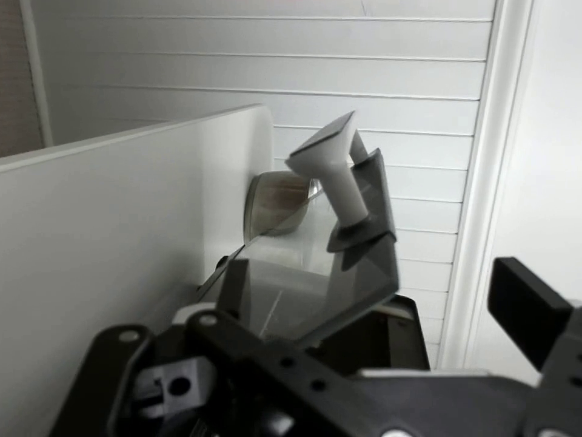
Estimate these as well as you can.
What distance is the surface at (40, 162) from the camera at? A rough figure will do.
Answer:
0.21 metres.
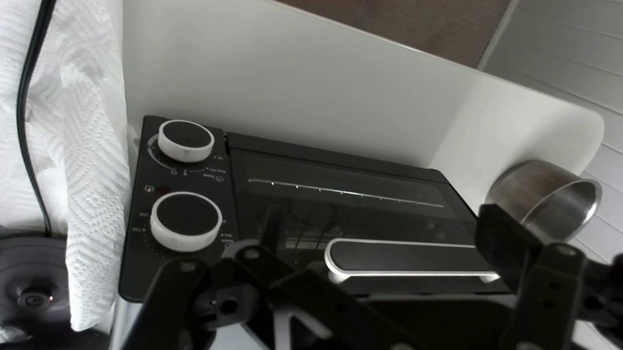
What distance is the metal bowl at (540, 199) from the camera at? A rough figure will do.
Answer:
0.48 metres.
